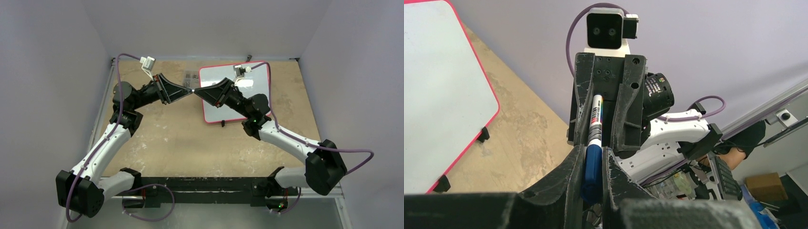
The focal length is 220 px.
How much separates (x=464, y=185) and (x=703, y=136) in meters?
0.52

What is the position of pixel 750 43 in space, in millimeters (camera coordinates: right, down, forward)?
(455, -221, 678)

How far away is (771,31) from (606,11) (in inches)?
26.00

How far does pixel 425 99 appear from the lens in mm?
373

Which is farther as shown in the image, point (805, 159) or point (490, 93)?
point (805, 159)

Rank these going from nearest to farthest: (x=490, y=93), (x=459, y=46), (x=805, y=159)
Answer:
(x=459, y=46), (x=490, y=93), (x=805, y=159)

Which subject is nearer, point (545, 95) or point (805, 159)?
point (545, 95)

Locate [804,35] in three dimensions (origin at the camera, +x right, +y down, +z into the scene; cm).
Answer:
(59.4, -23.7, 64.8)

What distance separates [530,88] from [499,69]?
131mm

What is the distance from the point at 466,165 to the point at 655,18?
65.4 cm

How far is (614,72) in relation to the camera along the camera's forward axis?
0.23 meters

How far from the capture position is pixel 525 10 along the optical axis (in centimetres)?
72.3

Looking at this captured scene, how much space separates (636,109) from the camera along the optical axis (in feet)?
0.74

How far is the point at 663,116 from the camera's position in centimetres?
43.7

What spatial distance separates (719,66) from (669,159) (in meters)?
0.39

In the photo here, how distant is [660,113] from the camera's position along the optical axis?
13.34 inches

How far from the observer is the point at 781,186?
2.57m

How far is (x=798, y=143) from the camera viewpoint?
2.45 meters

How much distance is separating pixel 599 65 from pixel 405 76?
0.34 m

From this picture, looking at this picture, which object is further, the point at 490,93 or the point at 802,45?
the point at 802,45

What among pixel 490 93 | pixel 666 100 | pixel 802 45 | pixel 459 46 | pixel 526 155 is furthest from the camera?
pixel 802 45

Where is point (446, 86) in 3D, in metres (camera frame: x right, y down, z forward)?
(-0.313, -0.054, 0.424)

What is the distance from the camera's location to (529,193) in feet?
0.23
